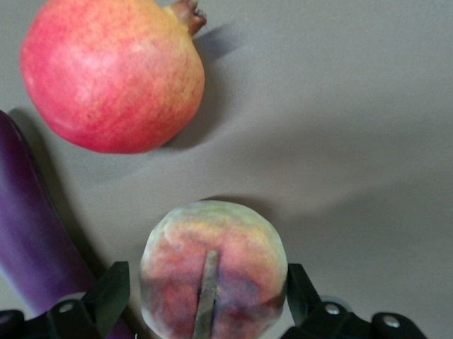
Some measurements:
- jaw alignment to the fruit at <112, 67>: left: 32 mm / up: 104 mm
